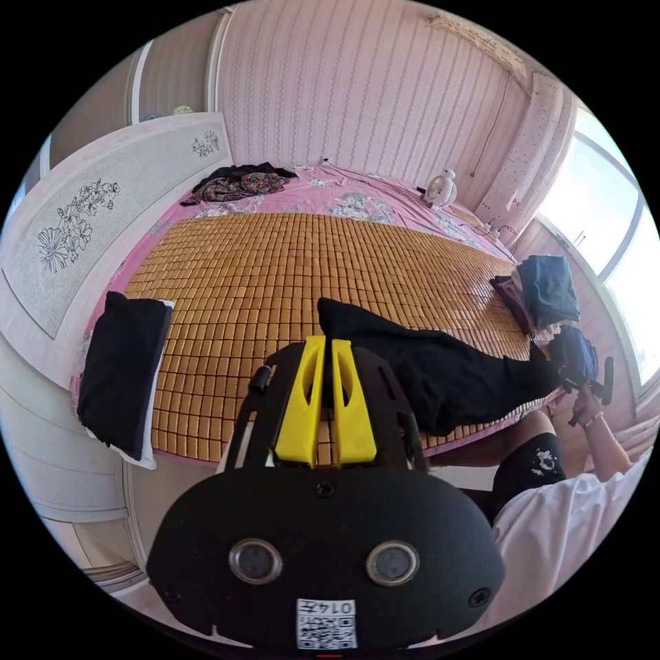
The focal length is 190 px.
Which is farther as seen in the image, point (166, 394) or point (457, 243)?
point (457, 243)

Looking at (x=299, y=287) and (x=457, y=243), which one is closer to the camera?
(x=299, y=287)

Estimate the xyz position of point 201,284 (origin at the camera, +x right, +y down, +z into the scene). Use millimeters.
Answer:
(-337, -132, 422)

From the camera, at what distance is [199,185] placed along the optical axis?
72.0cm

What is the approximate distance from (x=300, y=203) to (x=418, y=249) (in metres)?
0.537

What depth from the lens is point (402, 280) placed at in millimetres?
532

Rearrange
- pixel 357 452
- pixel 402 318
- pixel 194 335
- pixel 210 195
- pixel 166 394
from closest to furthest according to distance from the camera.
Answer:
pixel 357 452, pixel 166 394, pixel 194 335, pixel 402 318, pixel 210 195

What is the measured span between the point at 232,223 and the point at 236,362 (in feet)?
1.853

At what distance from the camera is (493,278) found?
643mm

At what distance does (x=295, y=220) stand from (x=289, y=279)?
13.03 inches

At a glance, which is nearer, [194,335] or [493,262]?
[194,335]

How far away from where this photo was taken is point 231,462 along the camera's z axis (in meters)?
0.055

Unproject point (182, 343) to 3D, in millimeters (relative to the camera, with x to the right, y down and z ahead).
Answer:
(-314, 15, 336)

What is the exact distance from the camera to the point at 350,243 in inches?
23.18

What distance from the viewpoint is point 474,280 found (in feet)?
2.050

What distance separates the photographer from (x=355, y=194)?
87.9 centimetres

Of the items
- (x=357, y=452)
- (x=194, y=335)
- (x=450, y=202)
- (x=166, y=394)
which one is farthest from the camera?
(x=450, y=202)

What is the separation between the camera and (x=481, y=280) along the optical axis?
64.0cm

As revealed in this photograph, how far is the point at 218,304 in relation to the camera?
0.396 metres

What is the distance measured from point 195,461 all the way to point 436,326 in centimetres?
59.6

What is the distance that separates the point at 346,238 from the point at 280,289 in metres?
0.324

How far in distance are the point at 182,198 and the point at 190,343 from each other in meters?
0.938

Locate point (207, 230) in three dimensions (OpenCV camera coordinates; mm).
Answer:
(-449, -381, 551)
